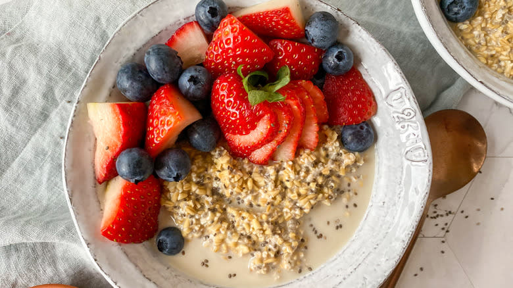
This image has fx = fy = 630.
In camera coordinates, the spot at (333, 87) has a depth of 273 mm.
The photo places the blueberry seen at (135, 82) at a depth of 259 mm.
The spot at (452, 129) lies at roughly 303 mm from the camera.
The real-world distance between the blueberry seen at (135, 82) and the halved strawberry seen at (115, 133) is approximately 22 mm.
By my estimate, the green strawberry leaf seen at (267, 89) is 258 mm from the camera.
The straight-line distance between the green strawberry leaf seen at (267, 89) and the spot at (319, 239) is 73 mm.
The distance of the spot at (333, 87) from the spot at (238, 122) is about 47 mm.
